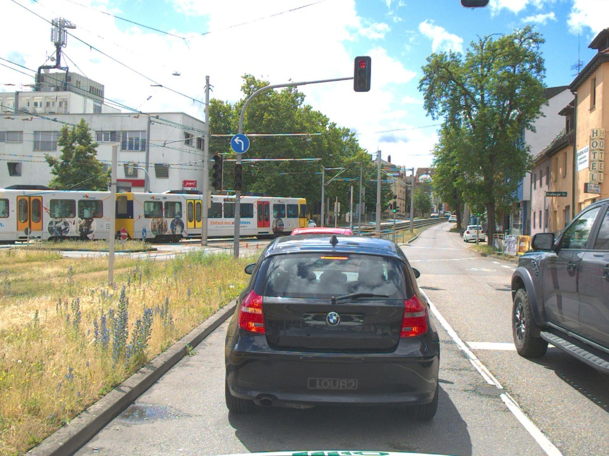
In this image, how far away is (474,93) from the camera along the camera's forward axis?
1631 inches

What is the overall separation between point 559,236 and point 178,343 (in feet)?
14.6

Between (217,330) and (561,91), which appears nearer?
(217,330)

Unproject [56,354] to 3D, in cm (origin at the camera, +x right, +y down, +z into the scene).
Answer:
(-257, 125, 640)

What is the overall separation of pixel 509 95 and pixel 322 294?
34.9 m

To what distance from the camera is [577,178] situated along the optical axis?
31008 mm

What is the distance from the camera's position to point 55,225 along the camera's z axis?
39.2 meters

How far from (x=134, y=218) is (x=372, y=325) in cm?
3965

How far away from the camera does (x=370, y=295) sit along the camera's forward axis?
4411 millimetres

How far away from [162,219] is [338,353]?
40.4 metres

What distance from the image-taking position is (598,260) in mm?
5727

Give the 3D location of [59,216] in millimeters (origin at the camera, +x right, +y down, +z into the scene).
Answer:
(-15645, -679, 39395)

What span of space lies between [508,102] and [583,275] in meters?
33.3

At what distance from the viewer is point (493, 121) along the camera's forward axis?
3612cm

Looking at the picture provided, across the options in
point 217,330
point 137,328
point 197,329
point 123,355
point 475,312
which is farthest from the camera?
point 475,312

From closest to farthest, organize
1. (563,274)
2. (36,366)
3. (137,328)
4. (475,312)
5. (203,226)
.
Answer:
(36,366)
(563,274)
(137,328)
(475,312)
(203,226)

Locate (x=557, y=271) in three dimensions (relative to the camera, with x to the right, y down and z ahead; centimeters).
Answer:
(272, 45, 662)

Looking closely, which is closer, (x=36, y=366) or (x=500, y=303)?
(x=36, y=366)

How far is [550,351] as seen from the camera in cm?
676

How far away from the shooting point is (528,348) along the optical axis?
7541 mm

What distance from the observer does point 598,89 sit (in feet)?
89.8

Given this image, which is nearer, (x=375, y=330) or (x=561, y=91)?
(x=375, y=330)

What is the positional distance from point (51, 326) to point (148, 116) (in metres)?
64.6
